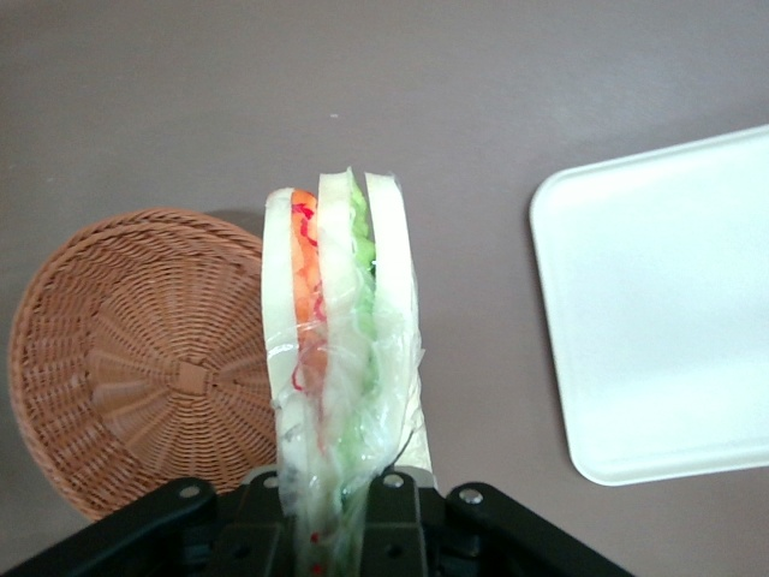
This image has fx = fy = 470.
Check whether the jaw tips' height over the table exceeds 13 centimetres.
yes
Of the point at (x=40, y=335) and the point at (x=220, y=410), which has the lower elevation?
the point at (x=220, y=410)
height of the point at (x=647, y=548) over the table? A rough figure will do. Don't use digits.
zero centimetres
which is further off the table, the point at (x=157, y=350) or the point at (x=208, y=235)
the point at (x=208, y=235)
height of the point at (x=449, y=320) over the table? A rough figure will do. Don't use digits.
zero centimetres
